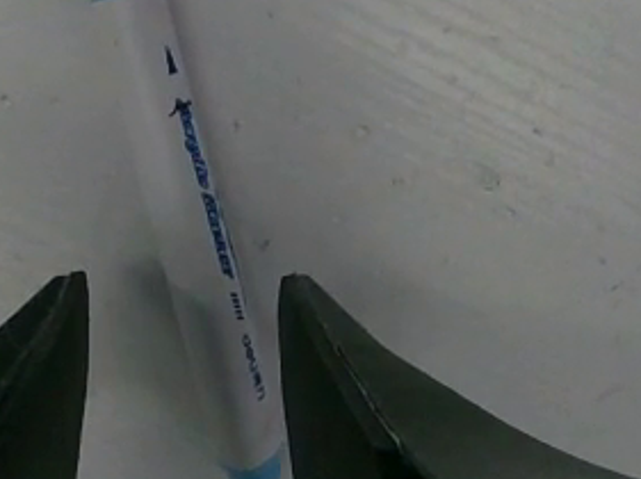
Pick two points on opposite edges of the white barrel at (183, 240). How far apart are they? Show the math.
Real size ≈ 1.3 cm
Edge pixels: (158, 248), (226, 228)
Apparent size = sqrt((226 - 158)^2 + (248 - 228)^2) = 71 px
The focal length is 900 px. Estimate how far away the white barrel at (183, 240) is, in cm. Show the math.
Distance = focal length * real size / apparent size = 900 * 1.3 / 71 = 16.5 cm
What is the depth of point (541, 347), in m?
0.165
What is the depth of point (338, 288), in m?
0.165
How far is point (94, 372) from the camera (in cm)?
17.0
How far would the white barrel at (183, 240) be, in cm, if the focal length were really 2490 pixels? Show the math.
Distance = focal length * real size / apparent size = 2490 * 1.3 / 71 = 45.6 cm
